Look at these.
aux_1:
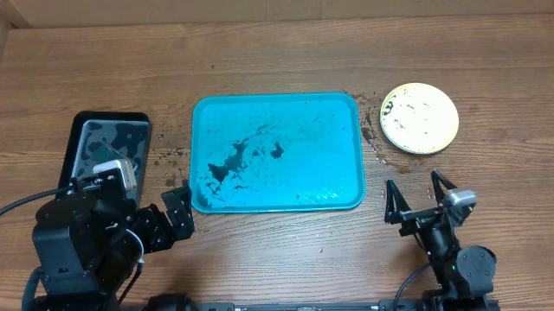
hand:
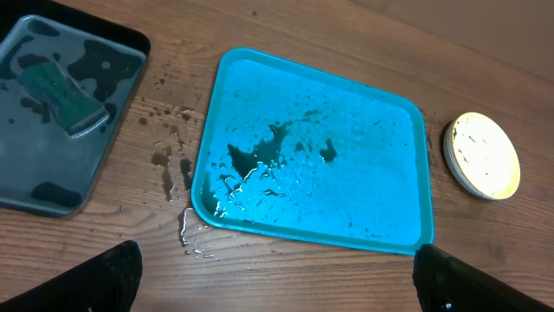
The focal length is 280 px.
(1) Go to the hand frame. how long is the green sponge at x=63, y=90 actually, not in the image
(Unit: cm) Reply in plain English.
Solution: Best guess, 11.4 centimeters.
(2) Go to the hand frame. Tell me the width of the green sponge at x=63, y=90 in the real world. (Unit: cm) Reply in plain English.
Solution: Maybe 4.7 centimeters.
